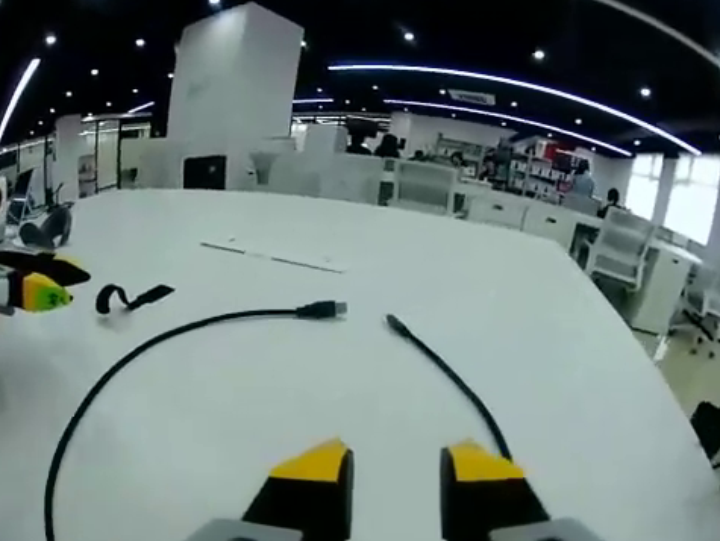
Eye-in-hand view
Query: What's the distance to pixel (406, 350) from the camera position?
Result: 29.1 cm
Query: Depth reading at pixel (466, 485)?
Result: 7.1 cm
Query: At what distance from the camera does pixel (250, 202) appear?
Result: 98.6 cm
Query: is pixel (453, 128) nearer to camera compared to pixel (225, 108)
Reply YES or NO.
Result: NO
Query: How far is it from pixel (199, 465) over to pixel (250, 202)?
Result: 93.6 cm
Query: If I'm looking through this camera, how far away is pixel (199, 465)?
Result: 15.2 cm
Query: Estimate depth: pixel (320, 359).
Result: 27.0 cm
